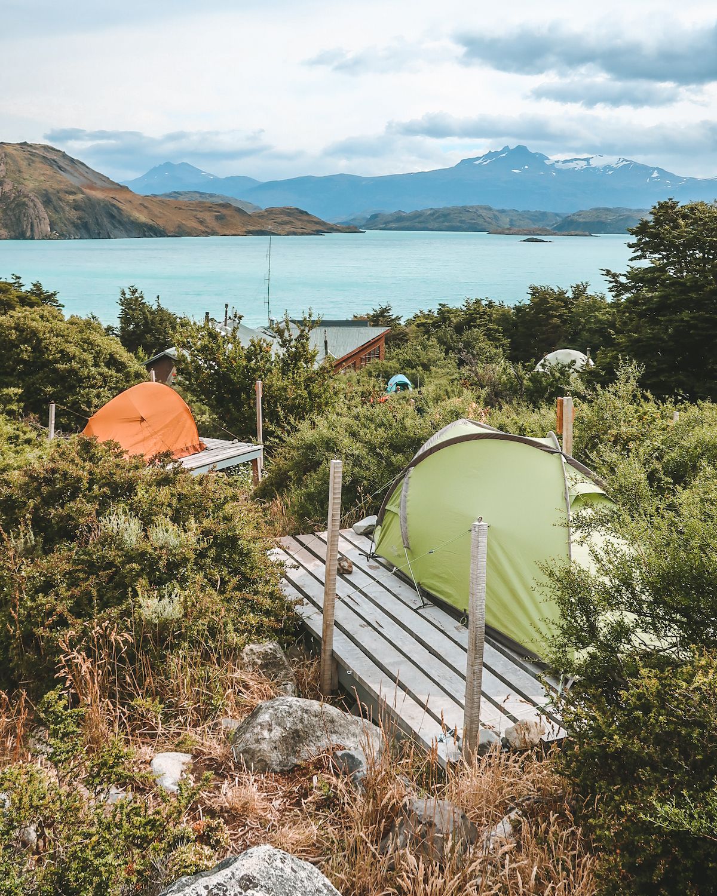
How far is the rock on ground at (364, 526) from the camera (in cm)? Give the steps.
Edge pixels: (352, 529), (377, 516)
Real span ≈ 33.4 cm
Span in pixels = √((377 − 352)² + (529 − 516)²) = 28 px
Focal length ≈ 650 px
Depth = focal length × real span / span in pixels = 650 × 33.4 / 28 = 775.4 cm
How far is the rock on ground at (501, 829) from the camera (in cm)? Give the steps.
Edge pixels: (485, 852), (521, 817)
Real span ≈ 23.0 cm
Span in pixels = √((521 − 485)² + (852 − 817)²) = 50 px
Depth = focal length × real span / span in pixels = 650 × 23.0 / 50 = 299.0 cm
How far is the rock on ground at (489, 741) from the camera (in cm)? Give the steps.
Edge pixels: (483, 727), (483, 755)
Real span ≈ 17.0 cm
Span in pixels = 755 − 727 = 28 px
Depth = focal length × real span / span in pixels = 650 × 17.0 / 28 = 394.6 cm
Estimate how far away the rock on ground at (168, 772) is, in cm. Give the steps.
Edge pixels: (150, 762), (192, 762)
Real span ≈ 22.2 cm
Span in pixels = 192 − 150 = 42 px
Depth = focal length × real span / span in pixels = 650 × 22.2 / 42 = 343.6 cm
